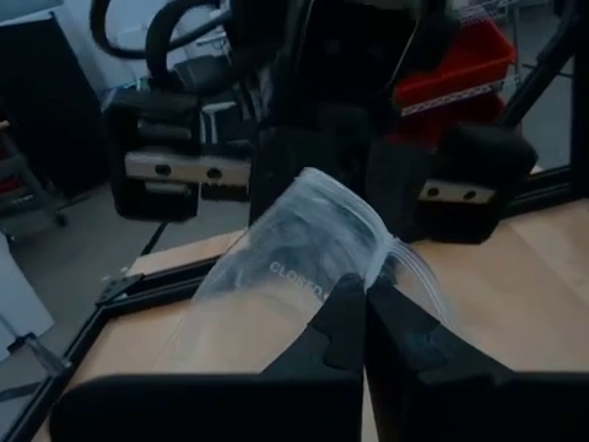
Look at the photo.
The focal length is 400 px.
So how far away from us is pixel (14, 392) in this picture? Use a full sentence. -> The camera depth at pixel (14, 392) is 6.1 ft.
So how far away from us is pixel (433, 62) in this picture? Use a full sentence. -> The camera depth at pixel (433, 62) is 0.6 ft.
So how far away from us is pixel (61, 128) in this picture? Use a full sentence. -> The camera depth at pixel (61, 128) is 13.3 ft.
So how far away from us is pixel (66, 117) in this picture? Use a full sentence. -> The camera depth at pixel (66, 117) is 13.4 ft.
So how far away from us is pixel (25, 182) in this picture? Use a full sentence. -> The camera depth at pixel (25, 182) is 11.7 ft.
So how far away from us is pixel (468, 349) in this picture? Use a full sentence. -> The camera depth at pixel (468, 349) is 0.2 ft.
What's the camera's distance to pixel (12, 186)? Use a full sentence. -> In this image, the depth of pixel (12, 186) is roughly 12.3 ft.
Judging from the image, how far is pixel (25, 182) from pixel (14, 392)? Use a full sentence. -> Pixel (14, 392) lies at a distance from pixel (25, 182) of about 7.5 ft.
